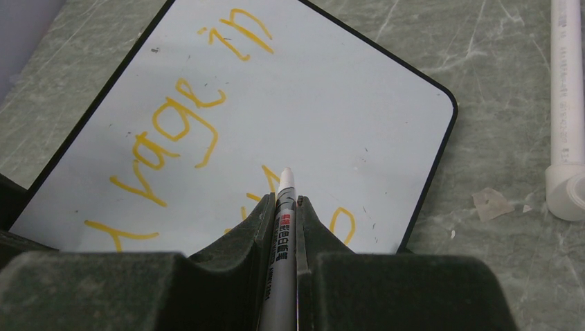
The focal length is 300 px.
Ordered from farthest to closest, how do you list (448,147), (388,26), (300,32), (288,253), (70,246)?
(388,26) > (448,147) > (300,32) > (70,246) > (288,253)

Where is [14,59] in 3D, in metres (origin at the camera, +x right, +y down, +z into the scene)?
(-0.610, -0.233, 0.663)

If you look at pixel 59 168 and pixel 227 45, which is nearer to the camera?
pixel 59 168

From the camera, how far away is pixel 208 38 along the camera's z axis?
10.64 inches

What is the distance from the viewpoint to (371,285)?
3.2 cm

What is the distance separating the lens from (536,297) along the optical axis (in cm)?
26.3

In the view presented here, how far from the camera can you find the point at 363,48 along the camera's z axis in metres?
0.301

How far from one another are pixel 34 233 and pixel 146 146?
0.329 feet

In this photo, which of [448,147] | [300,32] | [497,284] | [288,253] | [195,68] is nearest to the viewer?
[497,284]

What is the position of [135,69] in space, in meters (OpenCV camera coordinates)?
(-0.133, -0.081, 0.254)

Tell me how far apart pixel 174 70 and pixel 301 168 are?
140 millimetres

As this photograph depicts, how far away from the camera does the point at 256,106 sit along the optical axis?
271 millimetres

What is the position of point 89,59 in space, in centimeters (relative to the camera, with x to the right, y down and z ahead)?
(-39.8, -20.7, 59.0)

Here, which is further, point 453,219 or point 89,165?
point 453,219

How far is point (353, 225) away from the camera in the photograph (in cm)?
27.6

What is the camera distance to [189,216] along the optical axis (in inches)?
9.77

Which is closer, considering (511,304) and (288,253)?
(288,253)

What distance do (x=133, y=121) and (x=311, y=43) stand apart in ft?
0.576

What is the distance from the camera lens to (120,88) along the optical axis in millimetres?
250

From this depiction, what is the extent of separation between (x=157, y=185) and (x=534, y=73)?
417 mm

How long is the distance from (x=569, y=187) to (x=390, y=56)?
0.198 m

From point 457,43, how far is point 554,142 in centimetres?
16.7

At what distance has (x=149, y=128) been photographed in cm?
25.1
